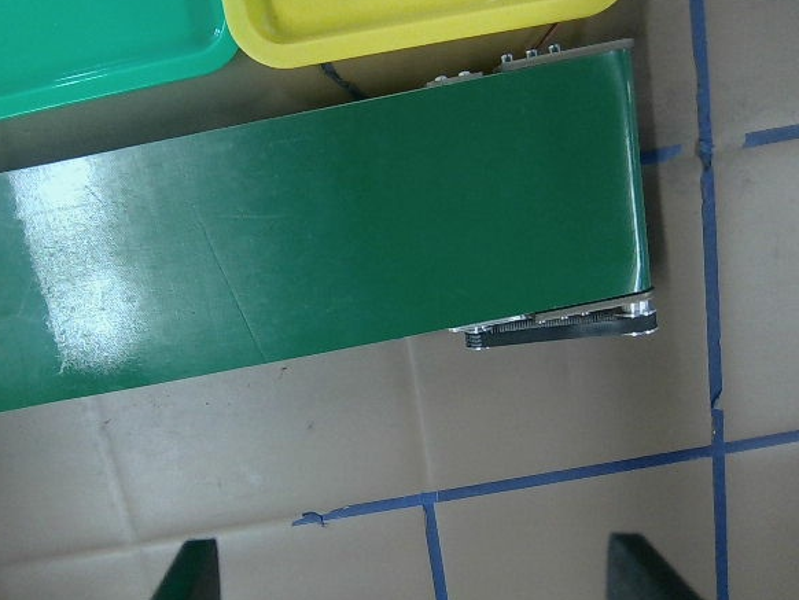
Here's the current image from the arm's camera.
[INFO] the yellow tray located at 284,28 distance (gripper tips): 38.0 centimeters
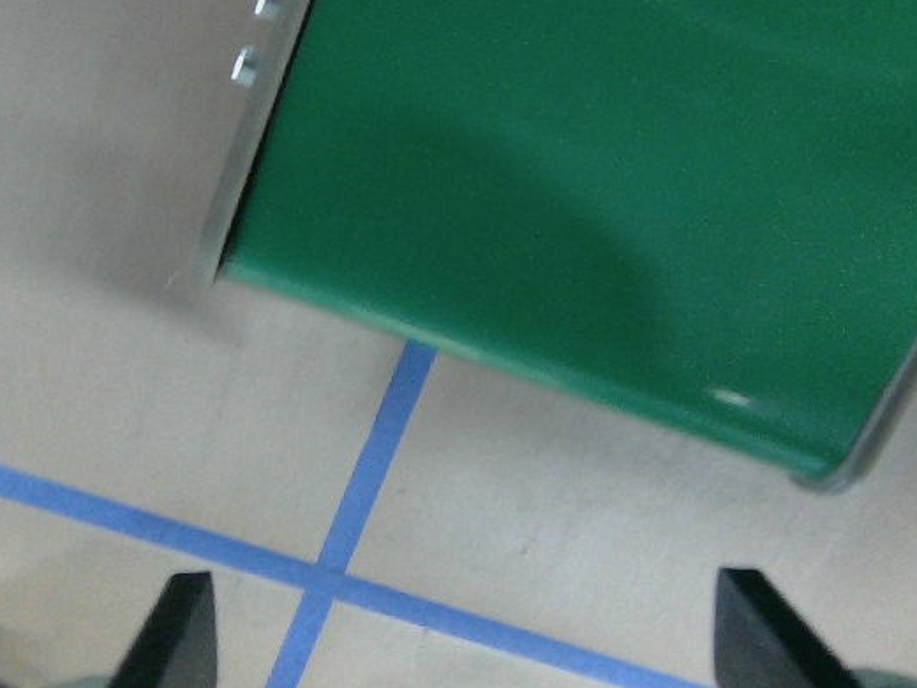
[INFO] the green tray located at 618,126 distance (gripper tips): 9.7 centimeters
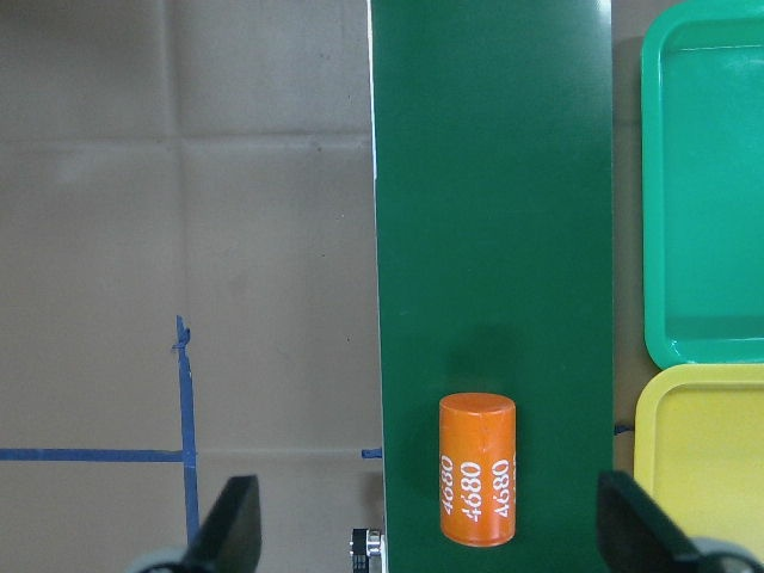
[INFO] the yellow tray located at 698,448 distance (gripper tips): 35.5 centimeters
